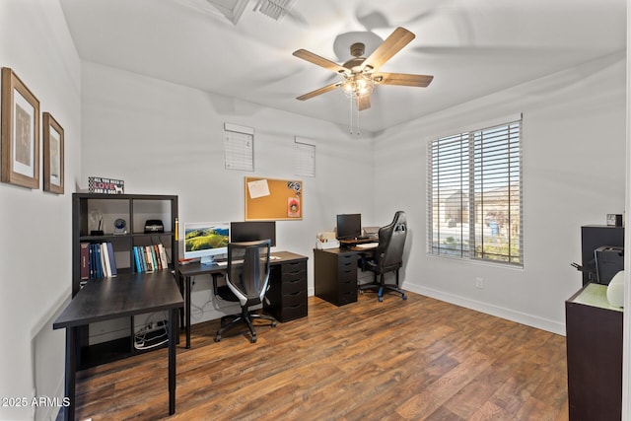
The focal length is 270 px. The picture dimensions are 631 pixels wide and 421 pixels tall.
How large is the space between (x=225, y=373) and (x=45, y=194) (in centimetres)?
172

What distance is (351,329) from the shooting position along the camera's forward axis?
291 cm

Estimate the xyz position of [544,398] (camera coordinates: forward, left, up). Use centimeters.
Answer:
(185, -156, -128)

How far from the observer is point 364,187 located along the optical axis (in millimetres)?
4688

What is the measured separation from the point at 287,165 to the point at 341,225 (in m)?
1.19

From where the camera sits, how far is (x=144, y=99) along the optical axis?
2.79 metres

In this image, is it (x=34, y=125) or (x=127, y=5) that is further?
(x=127, y=5)

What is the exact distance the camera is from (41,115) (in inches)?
59.3

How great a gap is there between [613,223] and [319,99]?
313cm

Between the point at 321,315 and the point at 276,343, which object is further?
the point at 321,315

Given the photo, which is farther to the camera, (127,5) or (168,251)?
(168,251)

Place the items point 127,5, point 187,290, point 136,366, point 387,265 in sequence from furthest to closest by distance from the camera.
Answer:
point 387,265 → point 187,290 → point 136,366 → point 127,5

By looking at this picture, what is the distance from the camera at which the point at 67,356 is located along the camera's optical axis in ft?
4.66

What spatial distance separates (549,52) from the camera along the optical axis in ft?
7.89

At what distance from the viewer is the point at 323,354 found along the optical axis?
242 centimetres

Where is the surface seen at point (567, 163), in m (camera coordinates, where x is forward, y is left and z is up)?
(2.73, -2.53, 0.48)

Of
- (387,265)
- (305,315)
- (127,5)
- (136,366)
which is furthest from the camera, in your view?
(387,265)

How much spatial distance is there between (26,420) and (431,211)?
421cm

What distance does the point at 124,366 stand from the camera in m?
2.26

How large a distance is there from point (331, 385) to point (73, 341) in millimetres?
1632

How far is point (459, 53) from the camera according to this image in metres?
2.38

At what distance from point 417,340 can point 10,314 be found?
287 centimetres

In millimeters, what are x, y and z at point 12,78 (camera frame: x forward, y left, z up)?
(1108, 1236, 539)
